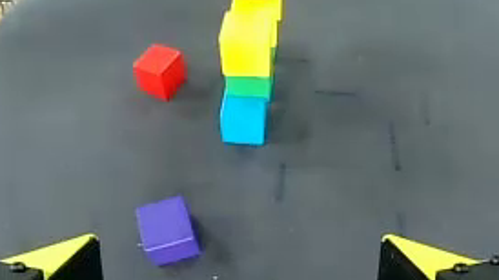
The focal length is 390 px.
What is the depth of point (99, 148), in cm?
28.7
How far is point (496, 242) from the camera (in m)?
0.213
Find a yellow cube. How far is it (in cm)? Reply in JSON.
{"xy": [248, 37], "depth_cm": 22.6}
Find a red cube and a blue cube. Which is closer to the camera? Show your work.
Red cube: pixel (159, 73), depth ~ 29.7 cm
Blue cube: pixel (244, 111), depth ~ 26.7 cm
Comparison: 26.7 < 29.7
Answer: blue cube
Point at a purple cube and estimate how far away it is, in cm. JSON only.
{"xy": [162, 220], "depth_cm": 21.3}
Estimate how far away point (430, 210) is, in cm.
23.6
